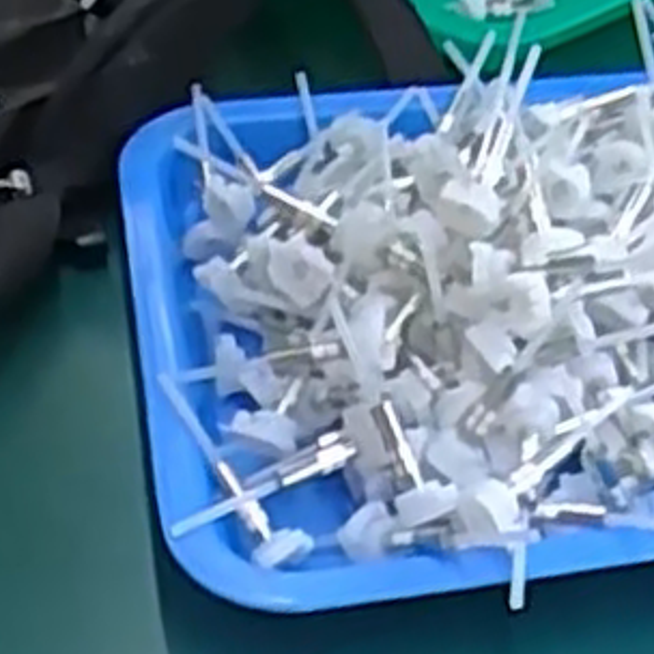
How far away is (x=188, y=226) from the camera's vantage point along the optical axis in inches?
19.90

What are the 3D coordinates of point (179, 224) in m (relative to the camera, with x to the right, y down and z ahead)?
(-0.051, -0.036, 0.508)

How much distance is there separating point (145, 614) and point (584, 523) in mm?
125

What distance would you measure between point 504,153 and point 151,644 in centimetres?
17.3

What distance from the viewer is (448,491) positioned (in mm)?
392

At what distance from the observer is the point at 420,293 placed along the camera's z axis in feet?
1.40

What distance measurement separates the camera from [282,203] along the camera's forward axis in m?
0.46

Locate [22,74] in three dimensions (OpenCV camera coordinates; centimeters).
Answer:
(-10.6, -8.9, 51.5)

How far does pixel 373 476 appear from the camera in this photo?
410mm

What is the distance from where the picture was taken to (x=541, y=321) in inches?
15.47

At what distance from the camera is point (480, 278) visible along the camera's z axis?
413 mm

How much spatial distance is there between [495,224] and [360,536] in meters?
0.10

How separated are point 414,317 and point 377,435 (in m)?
0.04

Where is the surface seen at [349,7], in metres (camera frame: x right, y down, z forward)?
(0.009, -0.129, 0.585)

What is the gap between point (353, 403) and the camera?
1.356 ft

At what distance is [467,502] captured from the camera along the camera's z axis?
0.38 m
